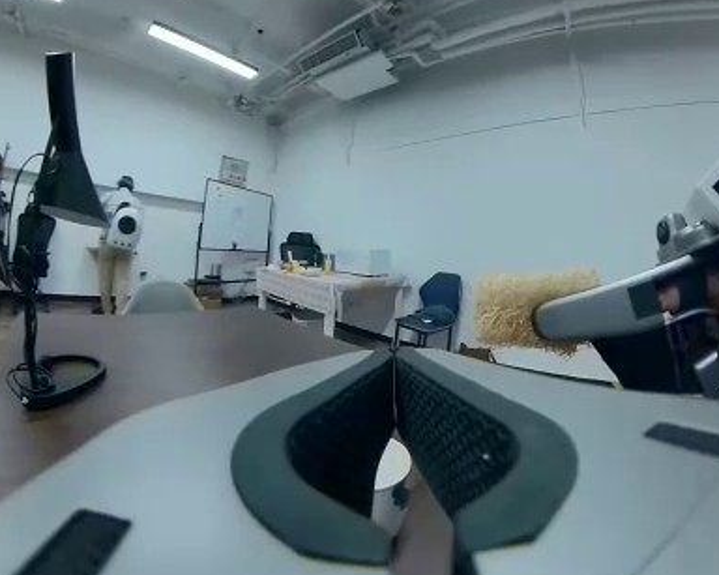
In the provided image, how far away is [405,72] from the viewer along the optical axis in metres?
2.598

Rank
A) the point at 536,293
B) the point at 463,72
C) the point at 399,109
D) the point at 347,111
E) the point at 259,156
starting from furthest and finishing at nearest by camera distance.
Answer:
the point at 259,156 → the point at 347,111 → the point at 399,109 → the point at 463,72 → the point at 536,293

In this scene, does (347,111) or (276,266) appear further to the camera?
(347,111)

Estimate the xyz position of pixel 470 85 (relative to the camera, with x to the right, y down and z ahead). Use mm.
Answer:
(1079, -1918, 2131)

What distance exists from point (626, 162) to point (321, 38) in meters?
2.867

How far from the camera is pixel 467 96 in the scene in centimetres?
217.5

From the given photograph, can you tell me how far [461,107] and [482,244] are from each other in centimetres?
136.0

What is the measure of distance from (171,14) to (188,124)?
159.0cm

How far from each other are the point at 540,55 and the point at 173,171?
14.842 feet

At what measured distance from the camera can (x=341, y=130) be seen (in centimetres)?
328.1

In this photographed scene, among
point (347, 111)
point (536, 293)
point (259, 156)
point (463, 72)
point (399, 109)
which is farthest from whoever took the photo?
point (259, 156)

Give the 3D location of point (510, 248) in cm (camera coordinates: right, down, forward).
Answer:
(123.1, -27.7, 212.2)

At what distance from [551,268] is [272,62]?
12.251 ft

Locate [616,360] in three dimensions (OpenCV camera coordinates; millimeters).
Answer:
(170, 61, 154)

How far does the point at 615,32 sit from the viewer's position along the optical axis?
3.840 ft

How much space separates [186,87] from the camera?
302.2 centimetres

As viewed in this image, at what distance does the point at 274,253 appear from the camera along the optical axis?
4318 mm

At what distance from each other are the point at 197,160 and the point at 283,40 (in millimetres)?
2035

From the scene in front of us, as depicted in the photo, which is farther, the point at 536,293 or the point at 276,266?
the point at 276,266

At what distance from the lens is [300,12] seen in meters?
2.049

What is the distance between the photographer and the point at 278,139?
422.1 cm

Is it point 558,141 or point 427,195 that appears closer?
point 558,141

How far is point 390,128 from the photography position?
2.787 metres
